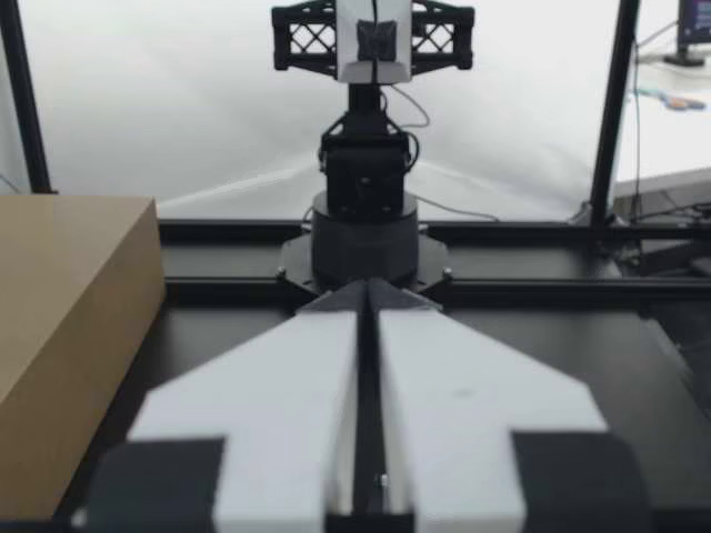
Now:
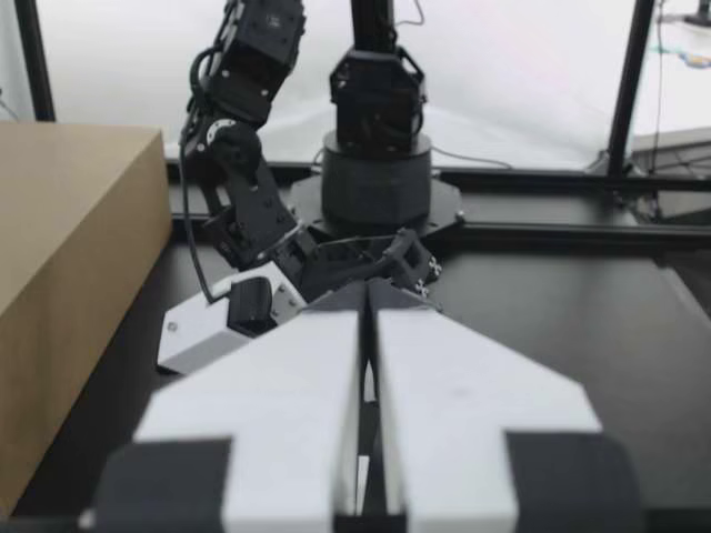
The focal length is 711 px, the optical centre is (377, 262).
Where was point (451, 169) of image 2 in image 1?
[439, 223]
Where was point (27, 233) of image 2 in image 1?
[24, 316]
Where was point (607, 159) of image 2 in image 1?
[589, 210]
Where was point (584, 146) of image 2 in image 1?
[568, 196]
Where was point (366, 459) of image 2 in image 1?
hidden
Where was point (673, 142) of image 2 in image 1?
[654, 189]
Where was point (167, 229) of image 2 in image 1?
[161, 293]
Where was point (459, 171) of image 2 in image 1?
[446, 225]
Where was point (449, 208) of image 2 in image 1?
[437, 265]
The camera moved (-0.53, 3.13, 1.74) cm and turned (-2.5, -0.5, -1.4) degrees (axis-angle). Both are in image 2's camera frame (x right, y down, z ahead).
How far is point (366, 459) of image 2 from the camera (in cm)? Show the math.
Match in image 1: hidden, so can't triangulate
Depth: about 48.9 cm
